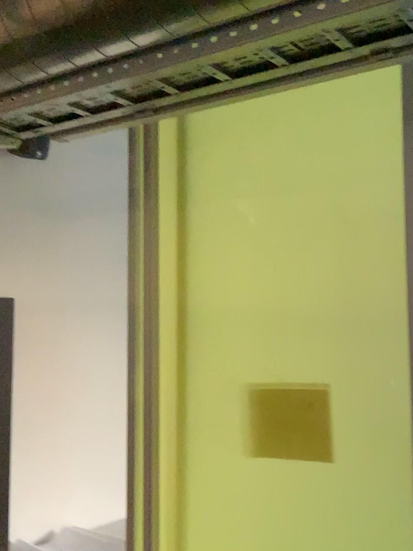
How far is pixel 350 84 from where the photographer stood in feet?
6.89

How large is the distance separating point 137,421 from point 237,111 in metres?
1.11

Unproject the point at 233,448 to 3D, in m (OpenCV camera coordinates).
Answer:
(0.09, 0.55, 2.26)

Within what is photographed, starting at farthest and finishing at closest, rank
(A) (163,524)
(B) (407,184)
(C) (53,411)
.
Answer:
(C) (53,411)
(A) (163,524)
(B) (407,184)

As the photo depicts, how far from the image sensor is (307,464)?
2109 mm

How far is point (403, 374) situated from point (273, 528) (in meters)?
0.64

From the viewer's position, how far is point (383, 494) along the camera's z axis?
77.3 inches

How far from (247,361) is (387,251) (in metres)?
0.56

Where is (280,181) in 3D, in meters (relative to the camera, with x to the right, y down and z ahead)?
(0.23, -0.30, 2.22)

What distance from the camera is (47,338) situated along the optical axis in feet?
11.9

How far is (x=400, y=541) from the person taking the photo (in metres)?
1.93

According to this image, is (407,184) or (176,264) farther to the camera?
(176,264)

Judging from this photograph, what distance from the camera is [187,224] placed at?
242cm

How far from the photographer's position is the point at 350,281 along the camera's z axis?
6.79 feet

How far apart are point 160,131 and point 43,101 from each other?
689mm

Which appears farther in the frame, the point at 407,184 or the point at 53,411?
the point at 53,411

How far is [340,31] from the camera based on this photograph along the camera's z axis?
1432 mm

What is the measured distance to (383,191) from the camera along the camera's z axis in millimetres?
2026

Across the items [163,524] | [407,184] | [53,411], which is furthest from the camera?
[53,411]

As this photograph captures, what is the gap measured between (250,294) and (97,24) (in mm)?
930

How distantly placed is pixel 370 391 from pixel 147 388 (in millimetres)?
805

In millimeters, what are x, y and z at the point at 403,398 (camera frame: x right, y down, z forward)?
(533, 331, 1930)
